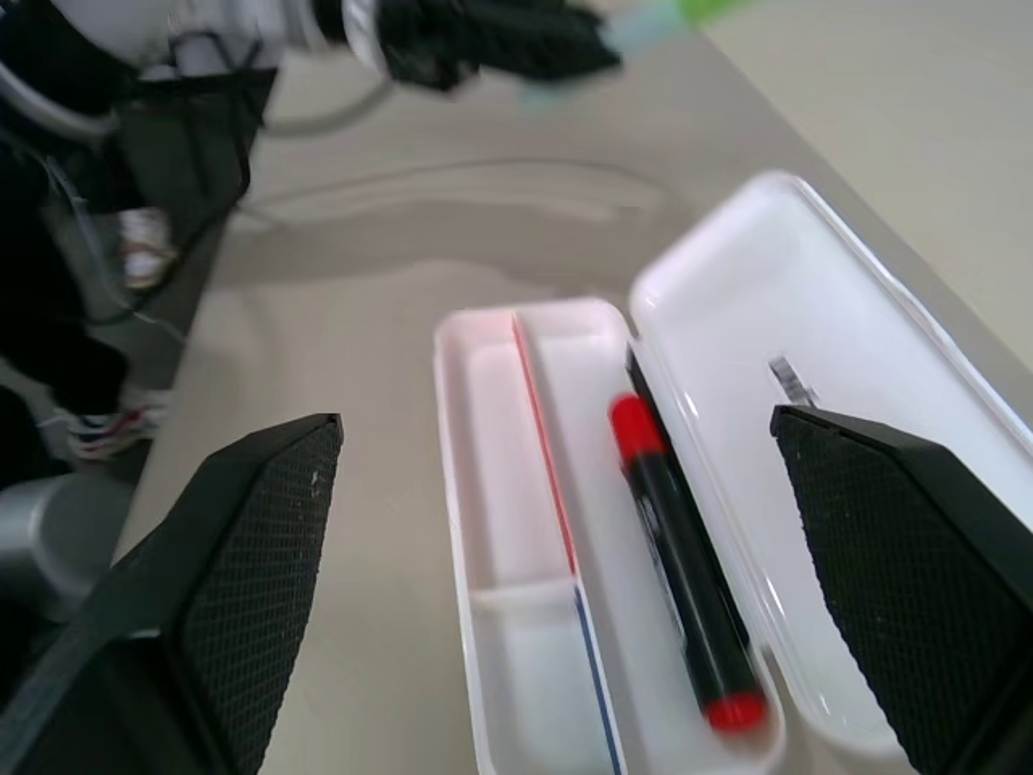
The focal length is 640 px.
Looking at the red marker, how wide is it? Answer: 0.7 inches
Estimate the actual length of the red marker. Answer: 4.7 inches
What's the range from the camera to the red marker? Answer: 7.1 inches
